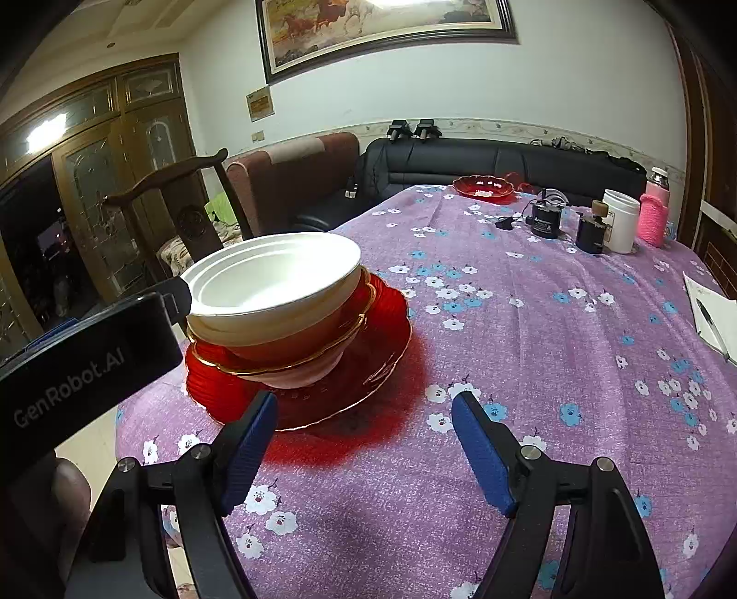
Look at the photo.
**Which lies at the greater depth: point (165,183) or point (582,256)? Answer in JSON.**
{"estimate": "point (165,183)"}

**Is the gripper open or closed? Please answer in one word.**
Open

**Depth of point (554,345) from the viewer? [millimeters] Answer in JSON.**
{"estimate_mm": 234}

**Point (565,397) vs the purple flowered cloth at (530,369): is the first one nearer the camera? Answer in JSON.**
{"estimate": true}

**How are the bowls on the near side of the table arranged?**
Stacked upright

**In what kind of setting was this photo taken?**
The photo shows an indoor living area with a table, a wooden chair and a dark sofa.

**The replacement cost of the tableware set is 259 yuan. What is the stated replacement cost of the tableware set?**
The stated replacement cost of the tableware set is 259 yuan.

